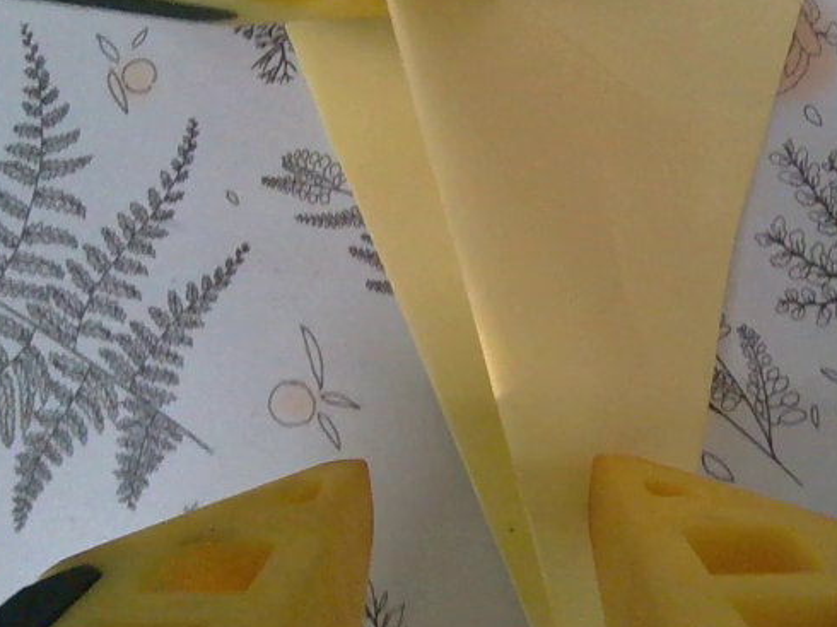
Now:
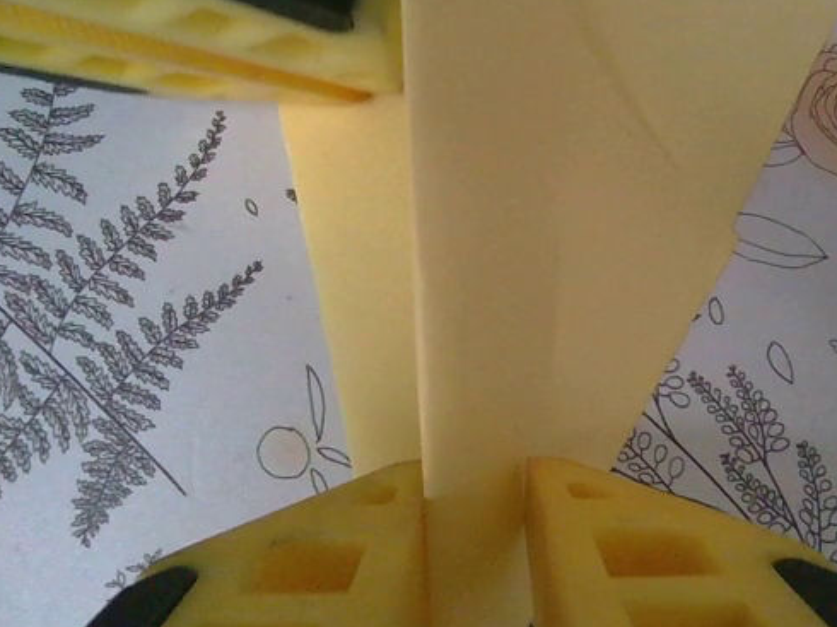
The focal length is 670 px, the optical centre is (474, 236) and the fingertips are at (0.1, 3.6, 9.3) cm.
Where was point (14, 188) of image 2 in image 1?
[20, 213]
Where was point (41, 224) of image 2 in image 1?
[49, 241]
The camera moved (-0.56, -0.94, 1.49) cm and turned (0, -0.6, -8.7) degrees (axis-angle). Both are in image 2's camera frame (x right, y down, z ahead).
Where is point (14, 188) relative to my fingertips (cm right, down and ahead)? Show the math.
In image 1: (20, 213)
Lens distortion: small
Corrected for the turn = (20, 213) rotated by (0, 0.6, 8.7) degrees = (39, 146)
Parallax in y = 146 - 188 = -42 px
Pixels from centre = 146 - 236 = -90 px
Depth = (focal length · move down - pixels from centre · move ahead) / parallax = (670 · (-0.94) - (-90) · 1.49) / (-42) = (-629.8 - (-134.1)) / (-42) = -495.7 / (-42) = 11.8 cm
Right of the camera = (x - centre x) · depth / focal length = (14 - 474) · 11.8 / 670 = -8.1 cm
Down from the camera = (y - centre y) · depth / focal length = (188 - 236) · 11.8 / 670 = -0.8 cm
Offset = (right, down, depth) - fingertips = (-8.1, -0.8, 11.8) - (0.1, 3.6, 9.3) = (-8.2, -4.4, 2.5) cm
Between the fingers? no
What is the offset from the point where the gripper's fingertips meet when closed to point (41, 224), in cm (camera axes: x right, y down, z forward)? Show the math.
In image 1: (49, 241)
Lens distortion: small
Corrected for the turn = (49, 241) rotated by (0, 0.6, 8.7) degrees = (63, 178)
Parallax in y = 178 - 224 = -46 px
Pixels from centre = 178 - 236 = -58 px
Depth = (focal length · move down - pixels from centre · move ahead) / parallax = (670 · (-0.94) - (-58) · 1.49) / (-46) = (-629.8 - (-86.42)) / (-46) = -543.38 / (-46) = 11.8 cm
Right of the camera = (x - centre x) · depth / focal length = (41 - 474) · 11.8 / 670 = -7.6 cm
Down from the camera = (y - centre y) · depth / focal length = (224 - 236) · 11.8 / 670 = -0.2 cm
Offset = (right, down, depth) - fingertips = (-7.6, -0.2, 11.8) - (0.1, 3.6, 9.3) = (-7.7, -3.8, 2.5) cm
Between the fingers? no
